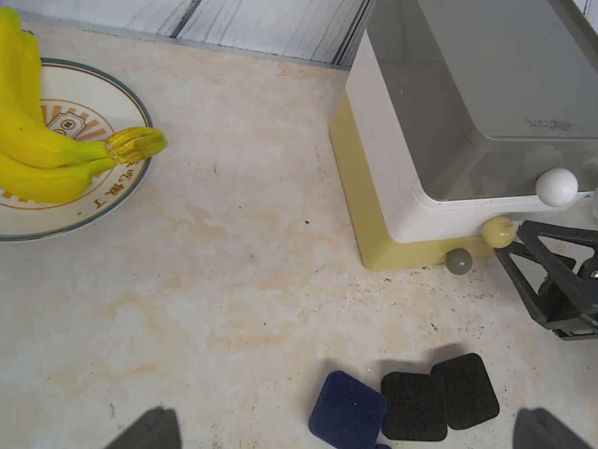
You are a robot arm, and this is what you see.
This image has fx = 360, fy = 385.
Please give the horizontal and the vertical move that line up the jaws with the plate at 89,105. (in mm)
left 258 mm, up 7 mm
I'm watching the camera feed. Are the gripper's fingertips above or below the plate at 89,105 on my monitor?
below
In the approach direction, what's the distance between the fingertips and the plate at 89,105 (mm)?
327 mm
